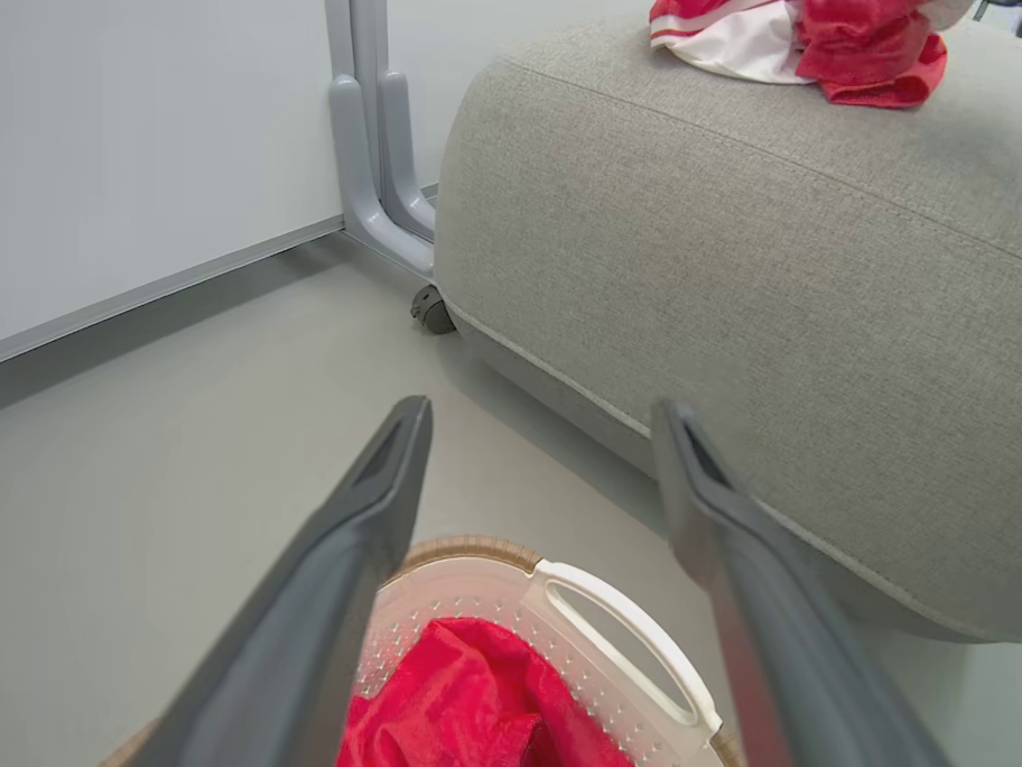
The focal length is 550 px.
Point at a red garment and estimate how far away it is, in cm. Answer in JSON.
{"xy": [875, 52], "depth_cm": 30.0}
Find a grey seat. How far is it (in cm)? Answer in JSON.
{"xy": [925, 287], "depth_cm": 27.6}
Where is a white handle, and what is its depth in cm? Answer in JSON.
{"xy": [556, 575], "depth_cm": 28.6}
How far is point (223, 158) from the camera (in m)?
0.535
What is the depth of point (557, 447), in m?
0.553
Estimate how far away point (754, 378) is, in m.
0.341
